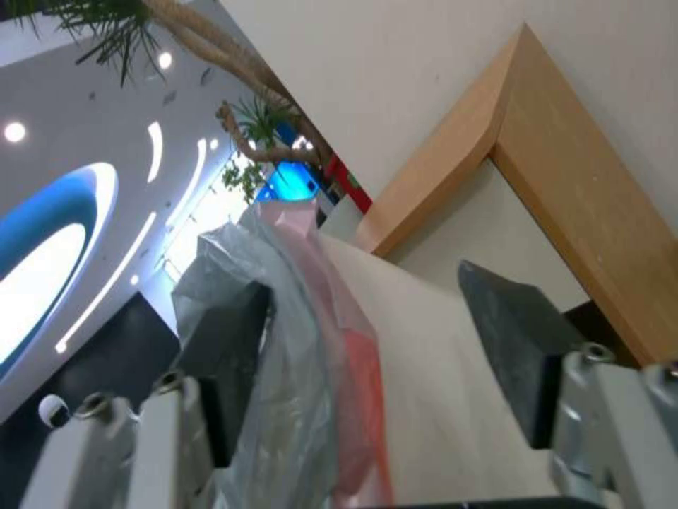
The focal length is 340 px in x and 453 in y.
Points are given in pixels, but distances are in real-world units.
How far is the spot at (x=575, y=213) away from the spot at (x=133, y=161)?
4.875 m.
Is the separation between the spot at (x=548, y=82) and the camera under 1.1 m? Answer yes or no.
Yes.
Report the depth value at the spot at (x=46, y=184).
3.410 m.
